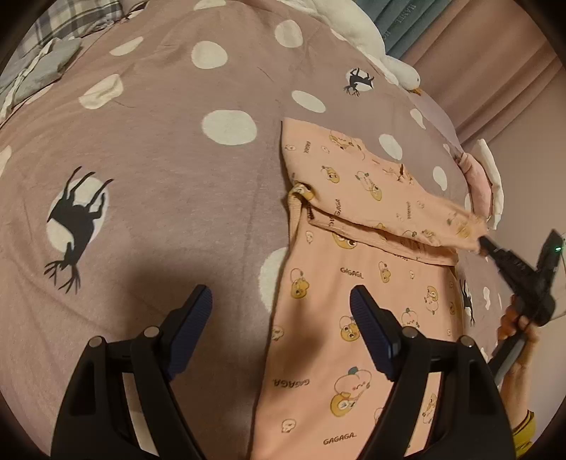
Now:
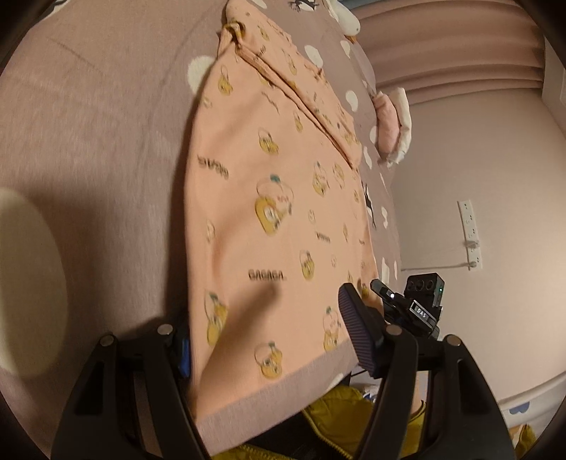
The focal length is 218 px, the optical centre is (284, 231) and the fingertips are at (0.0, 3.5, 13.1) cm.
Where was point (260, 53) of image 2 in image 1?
[336, 212]
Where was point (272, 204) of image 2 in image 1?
[346, 397]
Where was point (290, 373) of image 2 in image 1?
out of view
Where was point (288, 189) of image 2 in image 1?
[366, 372]
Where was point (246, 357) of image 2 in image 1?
out of view
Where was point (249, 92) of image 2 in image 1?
[327, 276]
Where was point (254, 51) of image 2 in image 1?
[329, 212]
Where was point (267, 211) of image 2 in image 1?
[341, 404]
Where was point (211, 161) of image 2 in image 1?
[291, 383]
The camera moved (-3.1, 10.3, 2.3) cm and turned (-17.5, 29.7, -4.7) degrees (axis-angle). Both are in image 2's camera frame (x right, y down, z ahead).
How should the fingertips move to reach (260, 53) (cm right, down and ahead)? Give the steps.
Same point in image 1: (336, 212)
Lens distortion: too large to triangulate
Depth: about 16.7 cm
Right of the camera: about -2.4 cm
Down from the camera: about -18.4 cm
Offset = (right, down, depth) - fingertips = (-2.4, -18.4, 16.7) - (0.0, 3.5, 13.1) = (-2.4, -21.9, 3.6) cm
Between the fingers? no
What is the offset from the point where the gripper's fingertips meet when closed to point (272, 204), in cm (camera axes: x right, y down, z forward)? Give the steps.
Same point in image 1: (346, 397)
Lens distortion: too large to triangulate
Depth: about 15.4 cm
Right of the camera = (x - centre x) * depth / focal length = (272 - 284) * 15.4 / 218 = -0.8 cm
Down from the camera = (y - centre y) * depth / focal length = (204 - 231) * 15.4 / 218 = -1.9 cm
Offset = (right, down, depth) - fingertips = (-0.8, -1.9, 15.4) - (0.0, 3.5, 13.1) = (-0.8, -5.4, 2.3) cm
Between the fingers? no
